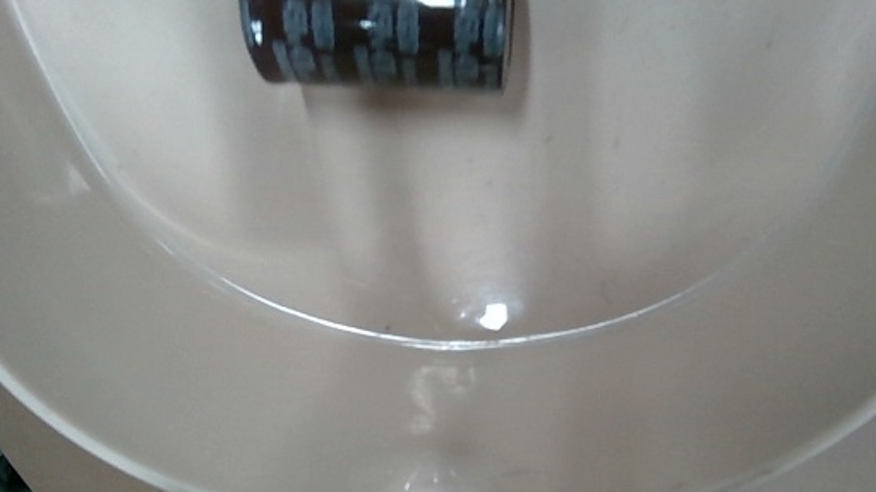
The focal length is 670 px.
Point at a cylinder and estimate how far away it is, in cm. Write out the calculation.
Location: (367, 7)
Edge pixels: (240, 1), (512, 11)
Size in pixels = √((512 - 240)² + (11 - 1)²) = 272 px
Physical size ≈ 5.5 cm
Distance = focal length · physical size / size in pixels = 670 · 5.5 / 272 = 13.5 cm
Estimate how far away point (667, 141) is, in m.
0.149
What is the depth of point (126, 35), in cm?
14.6
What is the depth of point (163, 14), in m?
0.145
